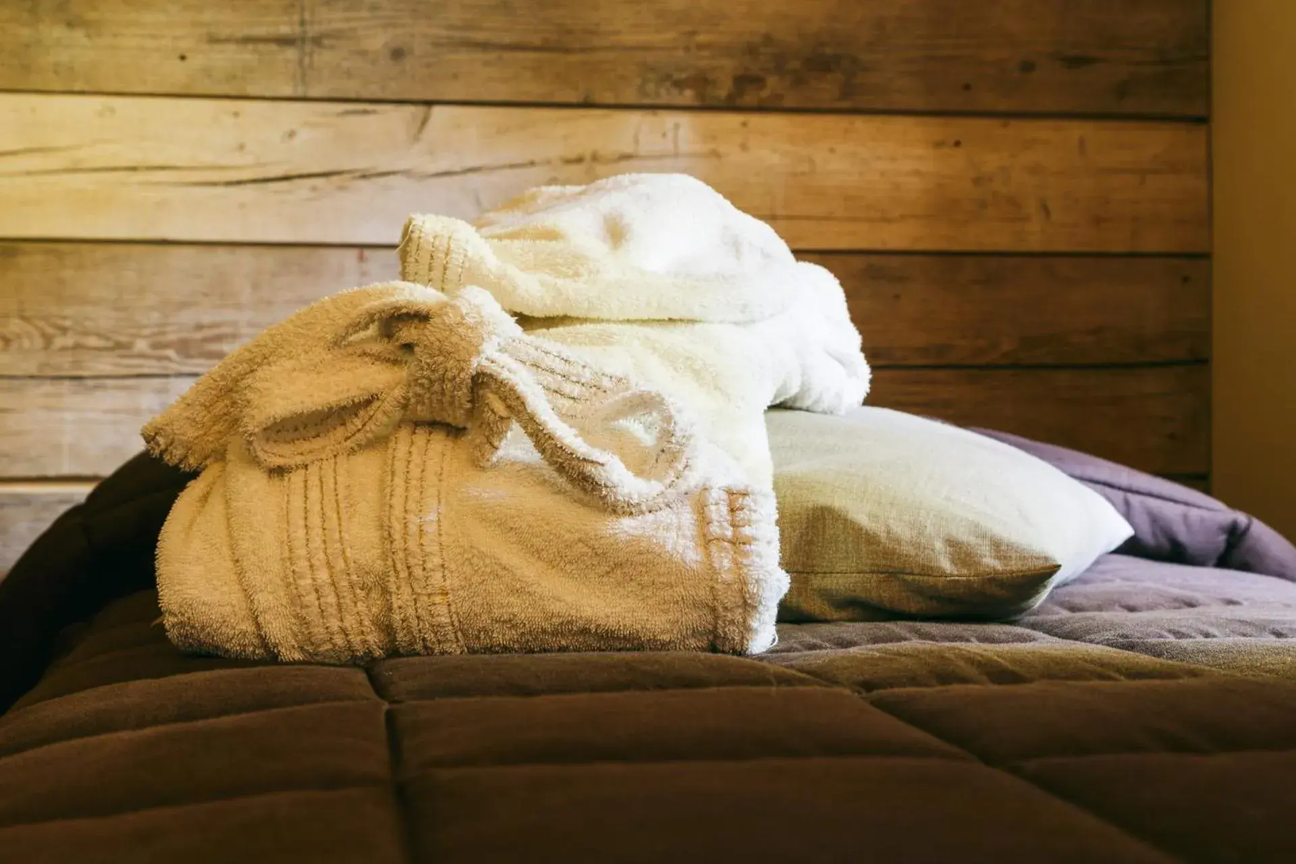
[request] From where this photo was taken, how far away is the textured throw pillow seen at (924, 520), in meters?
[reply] 1.208
